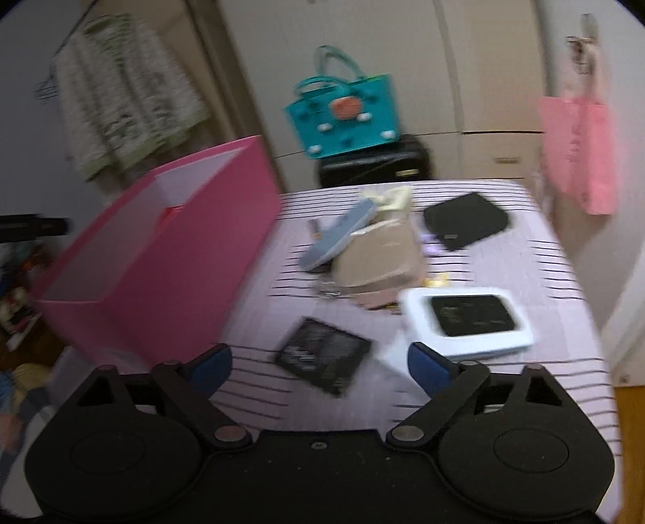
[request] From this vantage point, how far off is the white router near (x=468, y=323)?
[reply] 17.8 cm.
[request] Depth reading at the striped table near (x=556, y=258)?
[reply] 22.2 cm.
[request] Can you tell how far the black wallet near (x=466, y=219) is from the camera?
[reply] 26.9 cm.
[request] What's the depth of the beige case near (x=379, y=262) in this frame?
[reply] 22.6 cm.
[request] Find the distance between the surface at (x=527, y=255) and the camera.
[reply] 23.4 cm.
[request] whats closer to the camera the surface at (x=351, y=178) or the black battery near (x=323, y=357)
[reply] The black battery near (x=323, y=357).
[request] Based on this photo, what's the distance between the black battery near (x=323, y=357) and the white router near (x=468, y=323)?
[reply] 10.5 cm.
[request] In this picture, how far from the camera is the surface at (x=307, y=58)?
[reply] 81.7 cm.
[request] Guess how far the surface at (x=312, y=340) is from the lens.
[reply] 22.8 cm.
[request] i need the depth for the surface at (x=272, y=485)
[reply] 4.3 cm.
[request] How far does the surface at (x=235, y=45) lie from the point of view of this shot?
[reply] 80.8 cm.
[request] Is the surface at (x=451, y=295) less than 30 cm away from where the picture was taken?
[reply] Yep.
